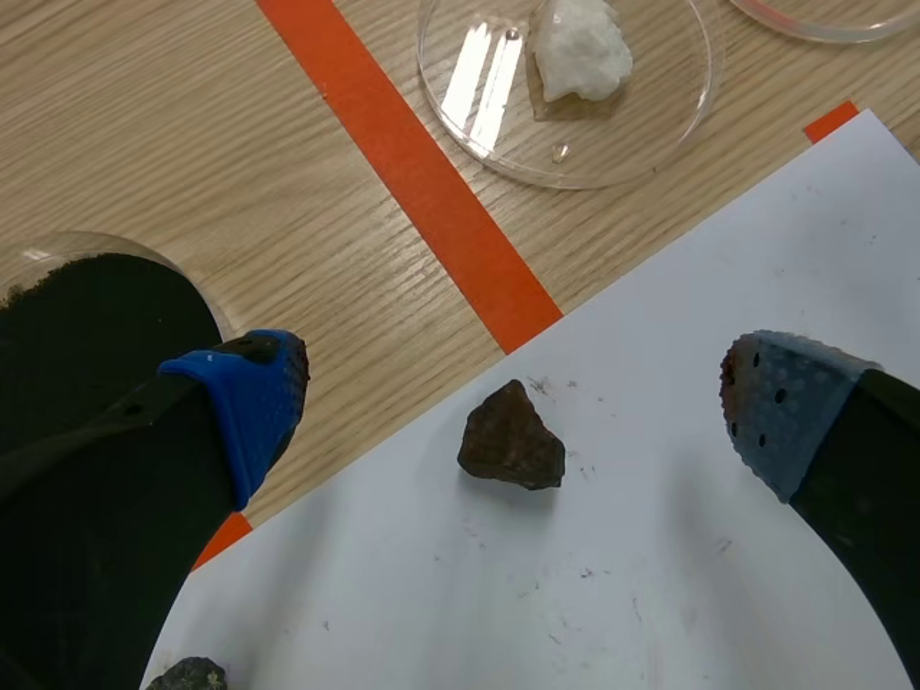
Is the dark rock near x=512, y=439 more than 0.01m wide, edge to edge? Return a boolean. True
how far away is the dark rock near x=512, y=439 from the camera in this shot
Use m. The dark rock near x=512, y=439 sits 0.134m from the camera.
